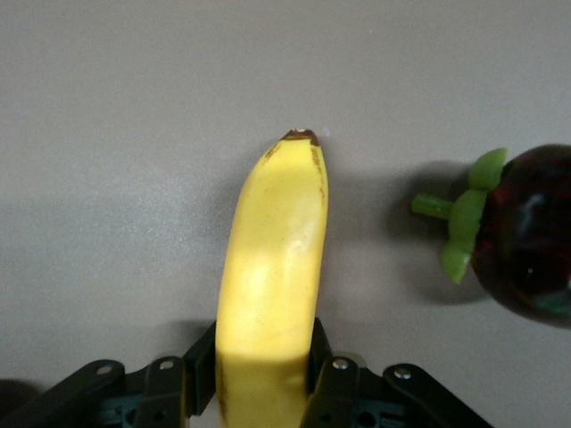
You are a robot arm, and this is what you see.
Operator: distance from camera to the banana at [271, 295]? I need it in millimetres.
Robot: About 121 mm.
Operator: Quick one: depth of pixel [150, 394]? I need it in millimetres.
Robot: About 95 mm.
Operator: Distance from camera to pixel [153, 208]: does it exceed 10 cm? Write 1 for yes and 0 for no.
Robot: 1
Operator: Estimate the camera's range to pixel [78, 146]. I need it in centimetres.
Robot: About 16.0 cm.
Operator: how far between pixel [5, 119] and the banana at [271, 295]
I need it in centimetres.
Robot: About 15.2 cm.
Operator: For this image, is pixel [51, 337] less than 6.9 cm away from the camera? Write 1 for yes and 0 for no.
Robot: 0
